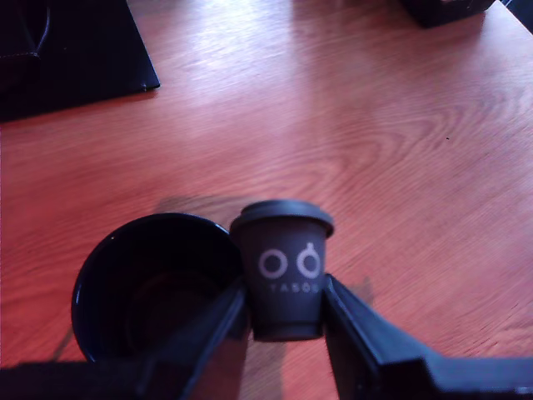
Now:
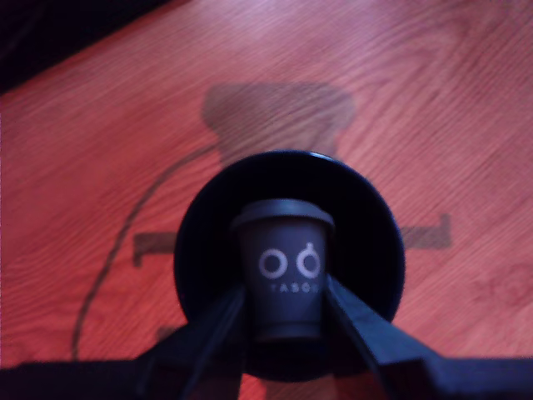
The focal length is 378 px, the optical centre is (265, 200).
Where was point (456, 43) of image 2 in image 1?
[339, 172]
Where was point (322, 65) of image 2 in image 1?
[239, 167]
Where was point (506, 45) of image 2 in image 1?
[373, 180]
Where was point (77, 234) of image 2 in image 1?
out of view
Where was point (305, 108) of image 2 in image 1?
[220, 196]
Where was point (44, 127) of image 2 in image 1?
out of view
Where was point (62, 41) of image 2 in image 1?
[27, 104]
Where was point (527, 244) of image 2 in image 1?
hidden
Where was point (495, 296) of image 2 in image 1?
hidden
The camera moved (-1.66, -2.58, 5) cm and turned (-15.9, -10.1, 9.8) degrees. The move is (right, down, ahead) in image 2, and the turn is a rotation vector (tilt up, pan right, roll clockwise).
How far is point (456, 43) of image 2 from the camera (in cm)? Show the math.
Match in image 1: (339, 172)
Lens distortion: small
With the camera's turn undone = (339, 172) rotated by (15.9, 10.1, -9.8) degrees = (403, 37)
Shift in x = 403 - 456 = -53 px
Pixels from centre = 403 - 265 = 138 px
Depth = (focal length * move right - pixels from centre * move ahead) / shift = (378 * (-1.66) - 138 * 5) / (-53) = (-627.48 - 690) / (-53) = -1317.48 / (-53) = 24.9 cm
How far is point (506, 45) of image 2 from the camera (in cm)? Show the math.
Match in image 1: (373, 180)
Lens distortion: small
With the camera's turn undone = (373, 180) rotated by (15.9, 10.1, -9.8) degrees = (444, 37)
Shift in x = 444 - 506 = -62 px
Pixels from centre = 444 - 265 = 179 px
Depth = (focal length * move right - pixels from centre * move ahead) / shift = (378 * (-1.66) - 179 * 5) / (-62) = (-627.48 - 895) / (-62) = -1522.48 / (-62) = 24.6 cm
